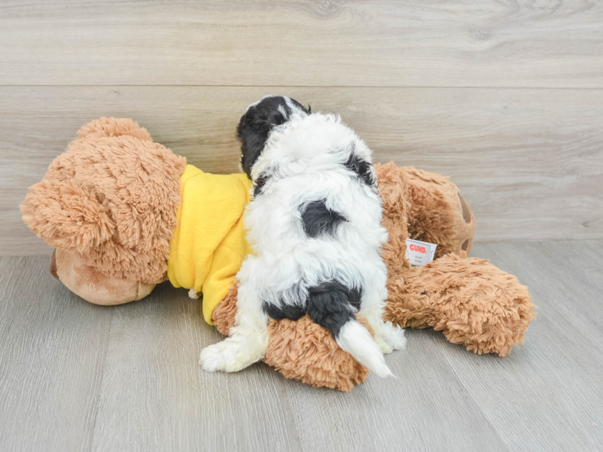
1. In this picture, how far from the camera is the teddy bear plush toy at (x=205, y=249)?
The teddy bear plush toy at (x=205, y=249) is at a depth of 603 millimeters.
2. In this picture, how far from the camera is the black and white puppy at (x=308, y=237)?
The black and white puppy at (x=308, y=237) is at a depth of 548 millimeters.
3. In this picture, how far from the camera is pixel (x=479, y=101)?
Pixel (x=479, y=101) is at a depth of 743 millimeters.
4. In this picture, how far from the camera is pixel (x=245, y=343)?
Pixel (x=245, y=343) is at a depth of 563 millimeters.
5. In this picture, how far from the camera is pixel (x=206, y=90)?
Pixel (x=206, y=90) is at a depth of 682 millimeters.
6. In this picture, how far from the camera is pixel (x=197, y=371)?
Pixel (x=197, y=371) is at a depth of 569 millimeters.
